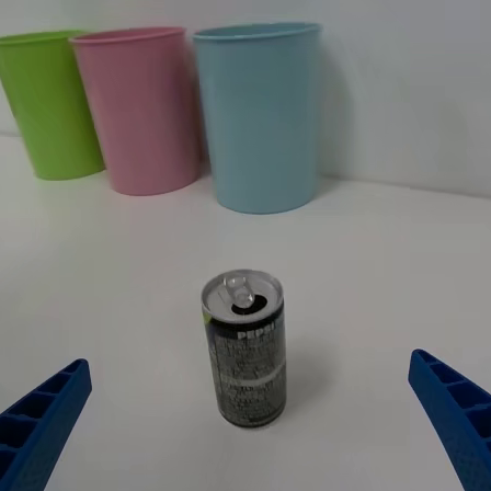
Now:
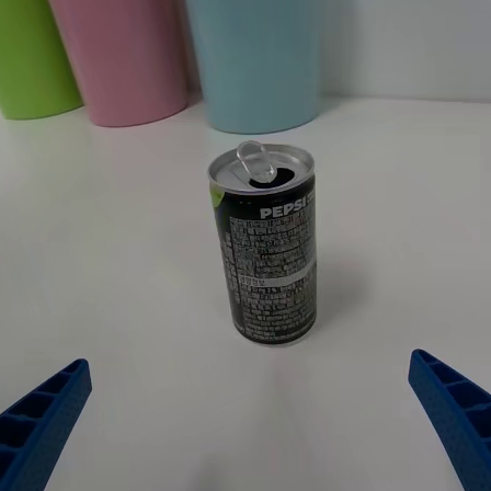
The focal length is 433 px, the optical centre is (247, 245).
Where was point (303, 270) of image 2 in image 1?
[272, 373]
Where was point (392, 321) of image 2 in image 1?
[348, 414]
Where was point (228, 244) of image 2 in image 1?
[213, 352]
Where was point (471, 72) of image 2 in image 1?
[452, 169]
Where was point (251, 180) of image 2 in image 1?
[233, 305]
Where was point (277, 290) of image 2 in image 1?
[251, 389]
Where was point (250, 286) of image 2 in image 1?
[229, 384]
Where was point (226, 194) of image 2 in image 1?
[212, 319]
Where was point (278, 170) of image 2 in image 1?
[256, 296]
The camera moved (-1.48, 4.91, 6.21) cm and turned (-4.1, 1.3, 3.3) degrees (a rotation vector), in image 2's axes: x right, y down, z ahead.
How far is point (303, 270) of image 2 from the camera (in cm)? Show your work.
In image 1: (272, 373)
Lens distortion: small
Corrected for the turn = (272, 373) rotated by (4.1, -1.3, -3.3) degrees = (268, 339)
Parallax in y = 339 − 270 = 69 px
Pixels from centre = 339 − 245 = 94 px
Depth = (focal length × move down − pixels from centre × move ahead) ÷ parallax = (433 × 4.91 − 94 × 6.21) ÷ 69 = (2126.03 − 583.74) ÷ 69 = 1542.29 ÷ 69 = 22.4 cm
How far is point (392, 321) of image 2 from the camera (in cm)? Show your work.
In image 1: (348, 414)
Lens distortion: small
Corrected for the turn = (348, 414) rotated by (4.1, -1.3, -3.3) degrees = (344, 373)
Parallax in y = 373 − 321 = 52 px
Pixels from centre = 373 − 245 = 128 px
Depth = (focal length × move down − pixels from centre × move ahead) ÷ parallax = (433 × 4.91 − 128 × 6.21) ÷ 52 = (2126.03 − 794.88) ÷ 52 = 1331.15 ÷ 52 = 25.6 cm
